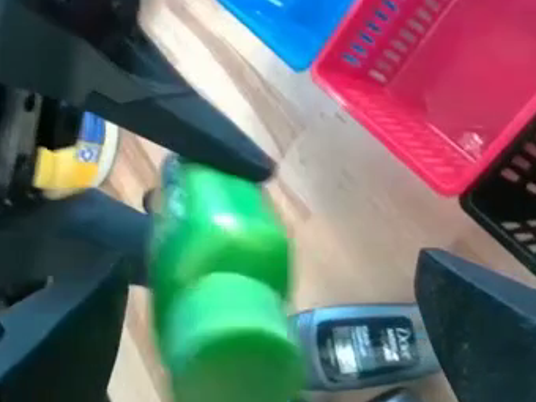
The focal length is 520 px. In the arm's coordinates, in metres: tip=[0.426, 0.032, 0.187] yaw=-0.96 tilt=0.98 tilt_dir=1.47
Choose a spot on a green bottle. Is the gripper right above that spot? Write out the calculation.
Green bottle: at (221, 241)
Going straight down, the gripper lands at: (282, 279)
Error right in the picture: about 0.005 m, ignoring height (the point only appears left of the landing spot because of the viewpoint)
Error up in the picture: about 0.006 m
Picture right, in the arm's axes = (cos(yaw), sin(yaw)) = (cos(-0.96), sin(-0.96)) = (0.574, -0.819)
Picture up, in the arm's axes = (-sin(yaw), cos(yaw)) = (0.819, 0.574)
Move = error right * picture right + error up * picture up = 0.005 * (0.574, -0.819) + 0.006 * (0.819, 0.574) = (0.008, -0.001) m
New position = tip + move = (0.426, 0.032) + (0.008, -0.001) = (0.434, 0.031) m
Length of the move = sqrt(0.008^2 + (-0.001)^2) = 0.008 m
Lined up (within 0.02 m)? 0.008 < 0.02, so yes
